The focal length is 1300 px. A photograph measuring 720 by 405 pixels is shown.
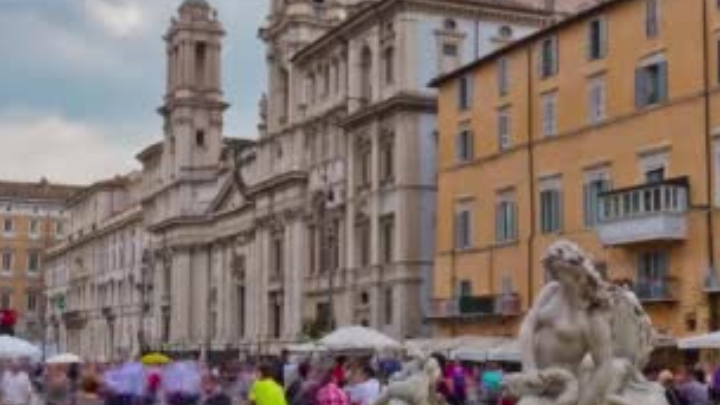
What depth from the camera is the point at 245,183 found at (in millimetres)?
76481

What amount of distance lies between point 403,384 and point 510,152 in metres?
33.9

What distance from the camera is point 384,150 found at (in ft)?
183

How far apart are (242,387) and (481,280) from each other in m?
17.8

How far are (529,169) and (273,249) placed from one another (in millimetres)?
28681

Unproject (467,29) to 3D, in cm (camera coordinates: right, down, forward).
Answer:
(459, -737, 5505)

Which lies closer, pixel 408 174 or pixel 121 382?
pixel 121 382

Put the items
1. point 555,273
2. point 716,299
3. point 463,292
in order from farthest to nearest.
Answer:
point 463,292, point 716,299, point 555,273

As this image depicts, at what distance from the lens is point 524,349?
6.95 metres

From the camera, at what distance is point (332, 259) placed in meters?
60.1

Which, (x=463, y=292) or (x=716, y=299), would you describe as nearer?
(x=716, y=299)

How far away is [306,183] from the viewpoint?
2544 inches

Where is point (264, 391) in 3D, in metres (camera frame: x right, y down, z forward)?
(-1.17, 2.31, 16.11)

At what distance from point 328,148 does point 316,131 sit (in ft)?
5.57

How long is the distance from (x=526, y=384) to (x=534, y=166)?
1442 inches

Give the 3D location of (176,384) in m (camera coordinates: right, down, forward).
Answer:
(-3.30, 3.29, 23.88)

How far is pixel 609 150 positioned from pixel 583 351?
3264 centimetres

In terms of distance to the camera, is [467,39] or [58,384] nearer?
[58,384]

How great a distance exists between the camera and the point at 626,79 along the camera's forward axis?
38.0 m

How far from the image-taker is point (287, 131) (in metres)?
67.5

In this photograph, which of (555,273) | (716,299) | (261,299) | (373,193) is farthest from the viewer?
(261,299)

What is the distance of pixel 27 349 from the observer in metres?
27.5

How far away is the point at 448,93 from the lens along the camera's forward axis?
48966mm
